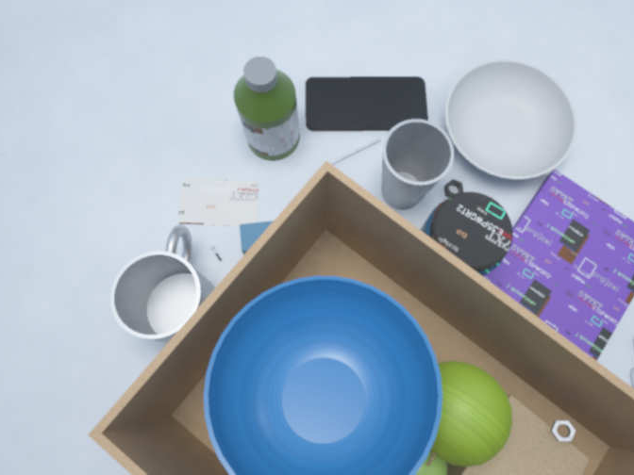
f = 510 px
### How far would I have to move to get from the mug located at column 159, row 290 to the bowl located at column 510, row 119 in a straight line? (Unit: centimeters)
around 44.7 centimetres

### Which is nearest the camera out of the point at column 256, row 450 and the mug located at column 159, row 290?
the point at column 256, row 450

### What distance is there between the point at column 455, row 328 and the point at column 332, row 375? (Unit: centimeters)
around 18.6 centimetres

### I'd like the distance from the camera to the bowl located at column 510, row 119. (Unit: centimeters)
around 59.8 centimetres

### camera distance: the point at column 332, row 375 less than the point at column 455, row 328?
yes

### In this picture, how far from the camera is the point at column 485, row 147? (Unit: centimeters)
around 58.8 centimetres

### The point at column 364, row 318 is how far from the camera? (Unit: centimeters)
around 40.4 centimetres

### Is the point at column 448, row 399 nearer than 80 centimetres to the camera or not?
yes

